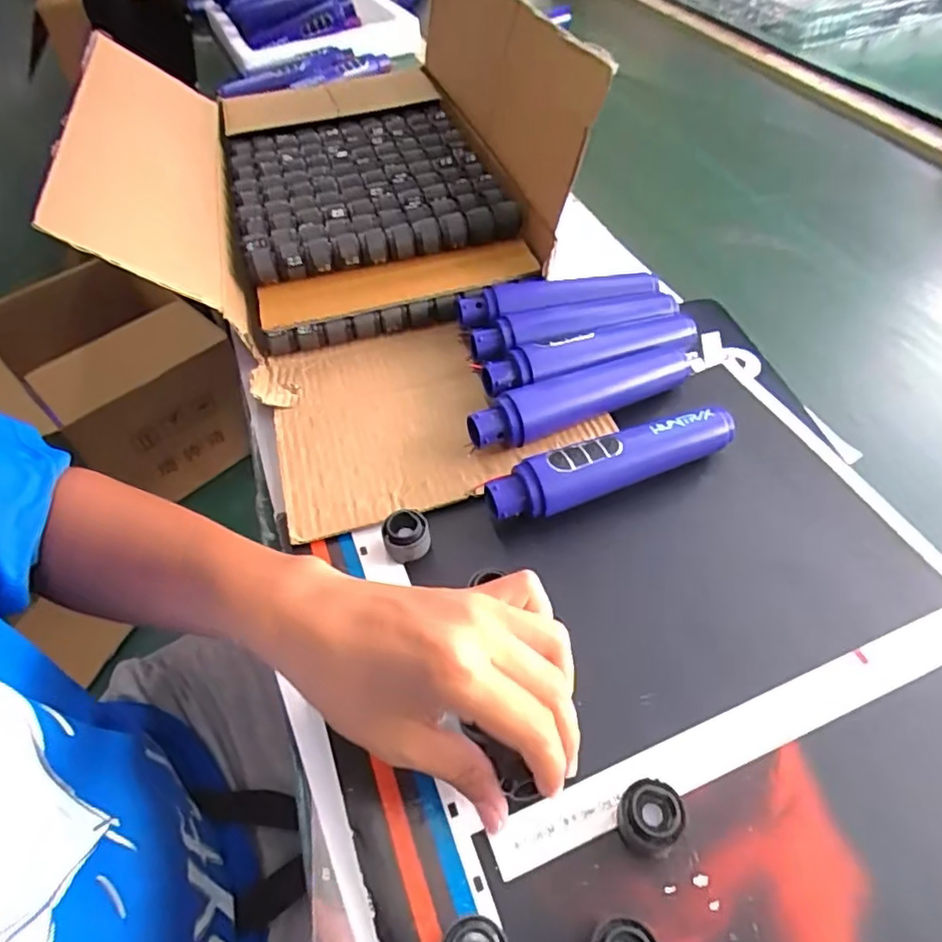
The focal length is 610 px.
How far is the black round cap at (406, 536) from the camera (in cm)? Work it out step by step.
Opposite edges: (403, 509), (403, 564)
True size ~ 3.5 cm
Apparent size = 564 - 509 = 55 px
Distance = focal length * true size / apparent size = 610 * 3.5 / 55 = 38.8 cm
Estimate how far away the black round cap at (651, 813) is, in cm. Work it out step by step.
Opposite edges: (650, 778), (650, 857)
True size ~ 3.6 cm
Apparent size = 857 - 778 = 79 px
Distance = focal length * true size / apparent size = 610 * 3.6 / 79 = 27.8 cm
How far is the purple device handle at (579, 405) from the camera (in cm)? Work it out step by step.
Opposite edges: (469, 435), (690, 354)
True size ~ 17.2 cm
Apparent size = sqrt((690 - 469)**2 + (435 - 354)**2) = 235 px
Distance = focal length * true size / apparent size = 610 * 17.2 / 235 = 44.6 cm
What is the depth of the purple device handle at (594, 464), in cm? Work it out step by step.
Opposite edges: (488, 505), (734, 422)
True size ~ 17.4 cm
Apparent size = sqrt((734 - 488)**2 + (505 - 422)**2) = 260 px
Distance = focal length * true size / apparent size = 610 * 17.4 / 260 = 40.8 cm
